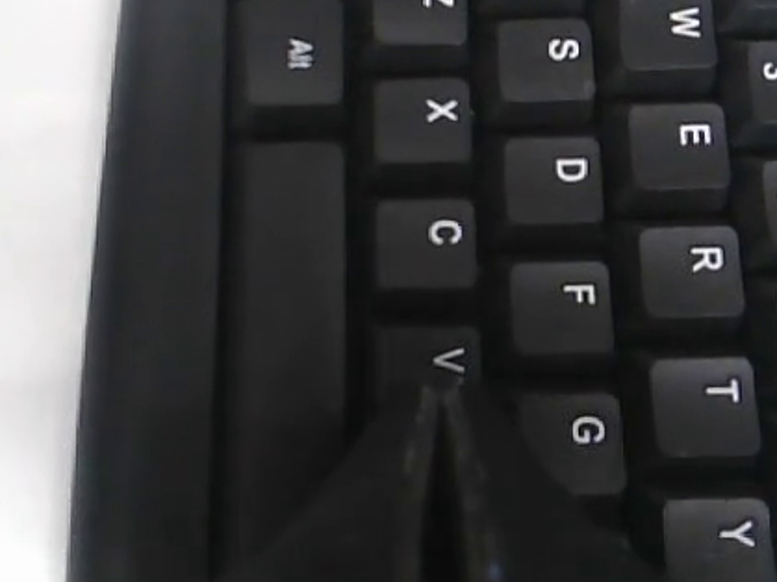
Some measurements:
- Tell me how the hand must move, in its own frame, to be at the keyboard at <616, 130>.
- Roughly 2.7 centimetres to the right, 4.1 centimetres up and 3.4 centimetres forward.
